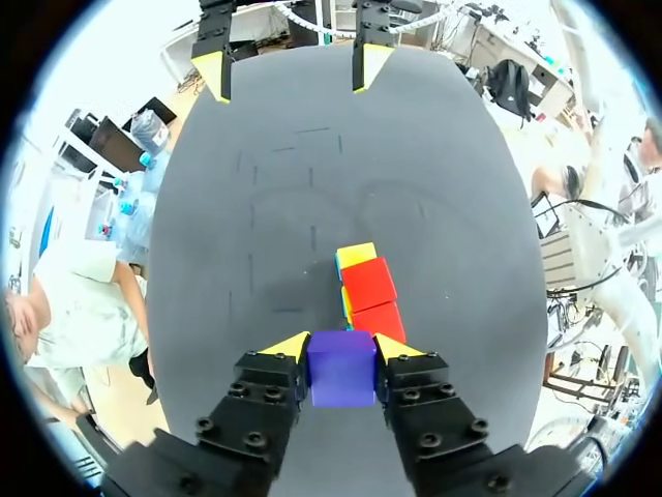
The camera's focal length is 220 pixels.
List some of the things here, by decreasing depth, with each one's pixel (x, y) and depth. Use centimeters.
- yellow cube: [345, 257], 17.6 cm
- red cube: [368, 284], 14.2 cm
- red cube: [384, 319], 13.6 cm

